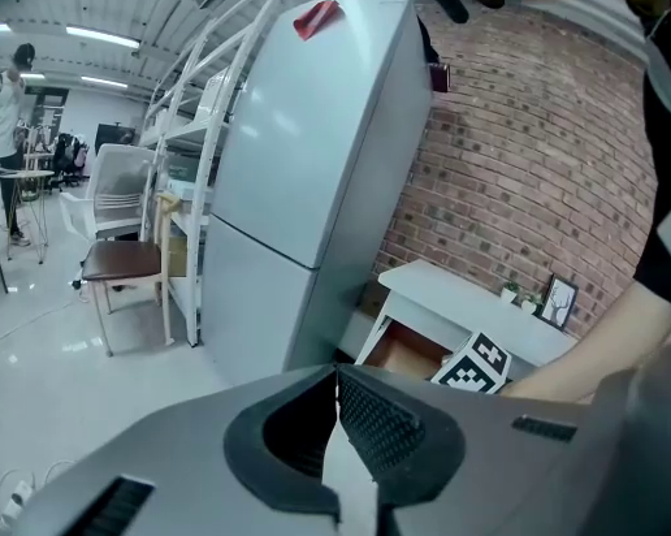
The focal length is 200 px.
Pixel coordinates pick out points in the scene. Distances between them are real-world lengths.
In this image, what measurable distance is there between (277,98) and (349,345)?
42.69 inches

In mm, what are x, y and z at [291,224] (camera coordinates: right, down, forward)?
(-103, -103, 453)

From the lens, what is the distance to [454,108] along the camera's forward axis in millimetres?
701

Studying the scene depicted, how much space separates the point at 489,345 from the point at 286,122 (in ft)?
2.020

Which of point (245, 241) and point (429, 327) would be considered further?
point (245, 241)

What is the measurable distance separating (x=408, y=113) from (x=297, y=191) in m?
0.487

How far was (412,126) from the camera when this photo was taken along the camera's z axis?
61.8 centimetres

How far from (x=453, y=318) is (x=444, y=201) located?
67.9 cm

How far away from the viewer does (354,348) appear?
3.277ft

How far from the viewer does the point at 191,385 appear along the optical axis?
0.658 meters

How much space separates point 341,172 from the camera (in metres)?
0.380

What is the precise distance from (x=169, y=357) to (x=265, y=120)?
3.479 ft

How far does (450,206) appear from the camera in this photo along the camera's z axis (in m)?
0.789

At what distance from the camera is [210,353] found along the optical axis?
818 mm

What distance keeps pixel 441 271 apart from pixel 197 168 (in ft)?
6.349

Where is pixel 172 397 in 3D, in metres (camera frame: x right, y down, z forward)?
(-0.666, 0.526, 0.572)

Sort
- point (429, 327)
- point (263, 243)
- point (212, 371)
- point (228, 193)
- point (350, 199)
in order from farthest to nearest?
point (212, 371), point (228, 193), point (263, 243), point (350, 199), point (429, 327)

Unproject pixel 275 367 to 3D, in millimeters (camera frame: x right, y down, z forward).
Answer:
(-189, 311, 559)

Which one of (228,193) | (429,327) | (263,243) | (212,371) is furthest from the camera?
(212,371)

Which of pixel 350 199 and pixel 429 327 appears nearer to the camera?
pixel 429 327

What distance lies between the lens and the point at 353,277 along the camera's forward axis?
2.440ft

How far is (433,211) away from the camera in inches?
32.68

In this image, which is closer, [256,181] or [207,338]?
[256,181]
